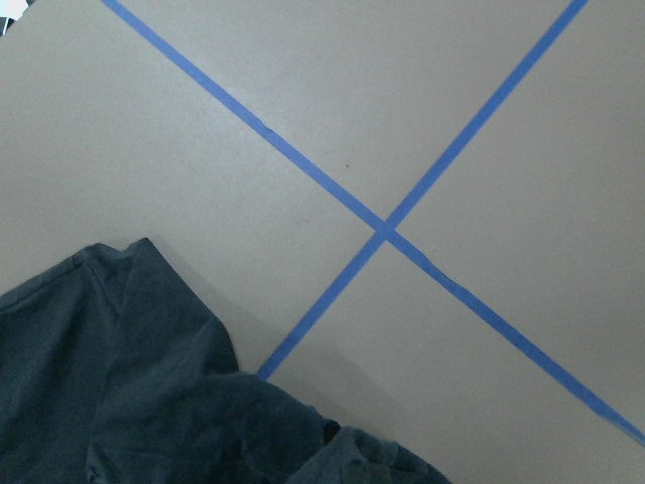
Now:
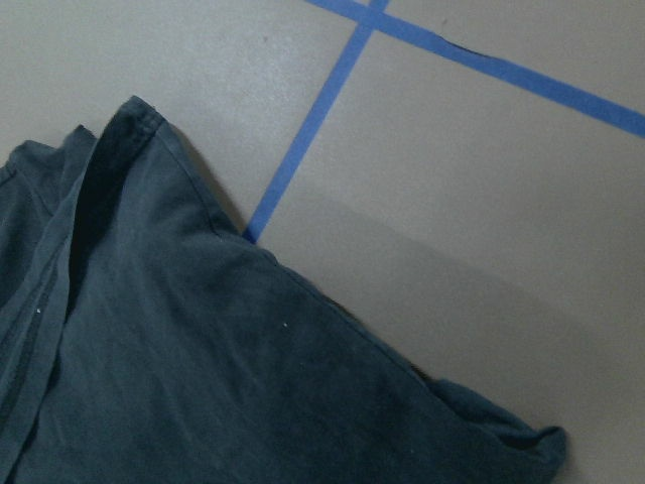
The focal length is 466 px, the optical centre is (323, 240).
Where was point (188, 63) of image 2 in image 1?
[246, 219]
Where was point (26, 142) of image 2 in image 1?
[97, 244]
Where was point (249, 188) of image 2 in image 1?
[276, 328]
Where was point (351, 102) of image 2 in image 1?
[361, 286]
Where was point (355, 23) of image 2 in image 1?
[373, 231]
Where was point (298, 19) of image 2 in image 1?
[334, 215]
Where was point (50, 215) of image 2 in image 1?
[112, 308]
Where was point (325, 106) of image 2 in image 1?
[342, 284]
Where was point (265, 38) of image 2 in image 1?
[308, 220]
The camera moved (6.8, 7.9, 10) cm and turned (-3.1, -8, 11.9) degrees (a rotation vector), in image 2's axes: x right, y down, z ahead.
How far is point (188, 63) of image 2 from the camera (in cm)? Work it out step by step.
Same point in image 1: (246, 219)
Lens distortion: small
Without the rotation = (246, 219) rotated by (3.1, 8, -11.9) degrees = (306, 204)
Disparity in y = 204 - 63 = 141 px
Pixels from centre = 204 - 240 = -36 px
Depth = (focal length · move down - pixels from centre · move ahead) / disparity = (466 · 7.9 - (-36) · 10) / 141 = (3681.4 - (-360)) / 141 = 4041.4 / 141 = 28.7 cm
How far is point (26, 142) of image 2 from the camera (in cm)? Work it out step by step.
Same point in image 1: (97, 244)
Lens distortion: small
Without the rotation = (97, 244) rotated by (3.1, 8, -11.9) degrees = (175, 257)
Disparity in x = 175 - 26 = 149 px
Pixels from centre = 175 - 323 = -148 px
Depth = (focal length · move right - pixels from centre · move ahead) / disparity = (466 · 6.8 - (-148) · 10) / 149 = (3168.8 - (-1480)) / 149 = 4648.8 / 149 = 31.2 cm
